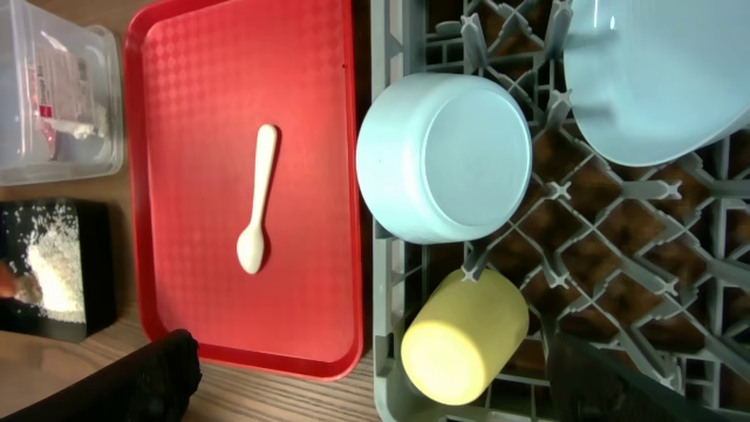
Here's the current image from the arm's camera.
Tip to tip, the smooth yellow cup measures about four inches.
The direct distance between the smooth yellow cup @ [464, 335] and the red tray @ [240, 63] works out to fourteen inches.
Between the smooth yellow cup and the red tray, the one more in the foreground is the smooth yellow cup.
